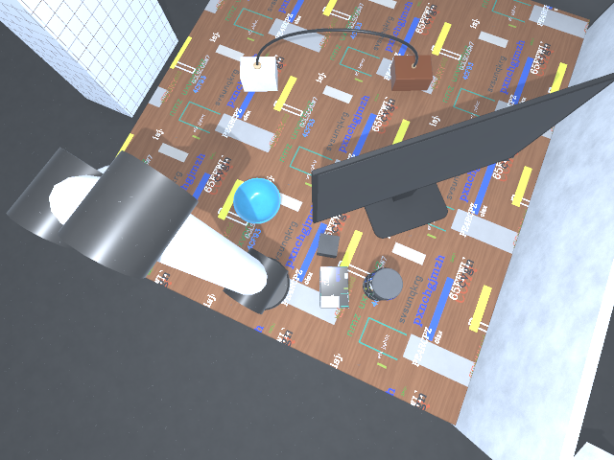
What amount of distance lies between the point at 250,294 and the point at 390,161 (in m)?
0.411

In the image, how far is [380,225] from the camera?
0.964m

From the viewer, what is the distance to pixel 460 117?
3.409 feet

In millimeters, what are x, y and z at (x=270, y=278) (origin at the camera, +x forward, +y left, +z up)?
(775, 83, -109)

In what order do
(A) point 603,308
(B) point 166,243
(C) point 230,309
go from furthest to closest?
(C) point 230,309 > (A) point 603,308 > (B) point 166,243

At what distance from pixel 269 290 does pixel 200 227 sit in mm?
313

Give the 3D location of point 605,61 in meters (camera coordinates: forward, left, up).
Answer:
(0.948, -0.826, 0.466)

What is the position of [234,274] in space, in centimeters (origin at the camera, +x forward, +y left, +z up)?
(63.1, 13.3, -8.2)

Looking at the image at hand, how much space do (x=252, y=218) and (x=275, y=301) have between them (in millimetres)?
241

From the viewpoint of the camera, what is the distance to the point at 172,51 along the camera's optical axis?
183.1 cm

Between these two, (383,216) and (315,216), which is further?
(383,216)

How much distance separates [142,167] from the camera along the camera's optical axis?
386 millimetres

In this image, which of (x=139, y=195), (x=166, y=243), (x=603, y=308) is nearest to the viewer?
(x=139, y=195)

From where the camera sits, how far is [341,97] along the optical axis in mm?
1062

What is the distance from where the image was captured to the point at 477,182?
0.994 meters

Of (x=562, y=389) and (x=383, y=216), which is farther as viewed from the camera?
(x=383, y=216)

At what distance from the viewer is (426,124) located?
1.037 meters

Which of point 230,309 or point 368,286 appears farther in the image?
point 230,309

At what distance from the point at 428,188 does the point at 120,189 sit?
823 millimetres

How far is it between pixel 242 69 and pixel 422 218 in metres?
0.676

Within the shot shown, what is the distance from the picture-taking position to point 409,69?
101.0 centimetres

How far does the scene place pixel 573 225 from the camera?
2.572 ft

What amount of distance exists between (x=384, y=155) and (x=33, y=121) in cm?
200.2
